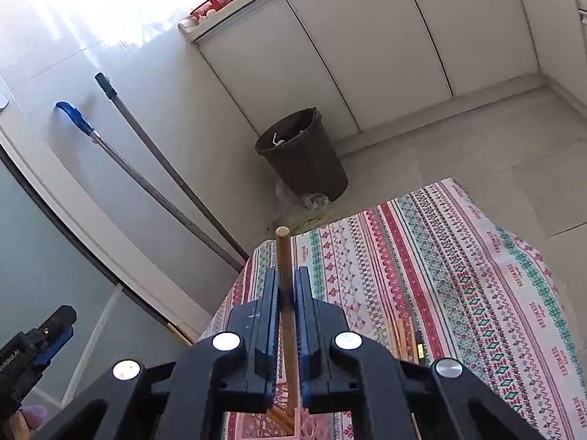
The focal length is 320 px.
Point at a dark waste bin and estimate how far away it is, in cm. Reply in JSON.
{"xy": [297, 148], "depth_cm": 102.2}
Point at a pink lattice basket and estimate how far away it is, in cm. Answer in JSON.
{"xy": [253, 429], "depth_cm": 29.6}
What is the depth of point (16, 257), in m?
0.360
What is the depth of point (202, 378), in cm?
6.4
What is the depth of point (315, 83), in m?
1.148
